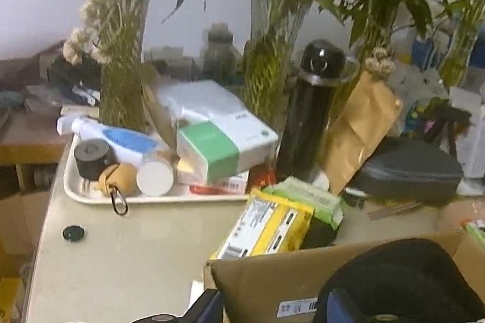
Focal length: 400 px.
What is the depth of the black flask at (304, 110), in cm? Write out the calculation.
Actual size ≈ 6.5 cm
Edge pixels: (289, 105), (328, 118)
Size in pixels = √((328 - 289)² + (118 - 105)²) = 41 px
Distance = focal length · actual size / size in pixels = 400 · 6.5 / 41 = 63.4 cm
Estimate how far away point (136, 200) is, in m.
0.549
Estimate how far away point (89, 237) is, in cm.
49.9
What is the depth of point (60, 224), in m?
0.503
